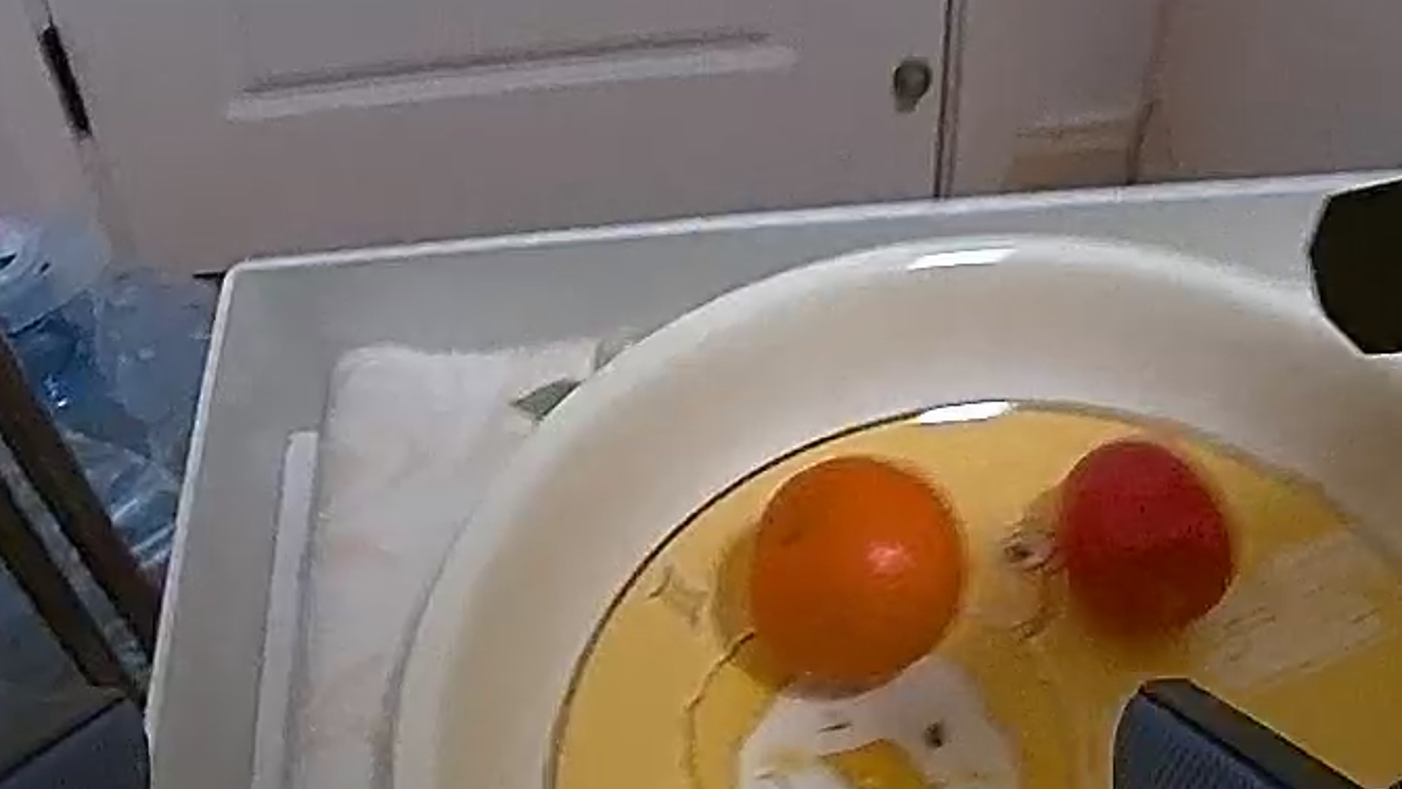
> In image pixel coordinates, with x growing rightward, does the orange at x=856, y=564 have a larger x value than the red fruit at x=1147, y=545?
No
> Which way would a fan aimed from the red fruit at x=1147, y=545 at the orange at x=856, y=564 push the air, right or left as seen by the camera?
Left
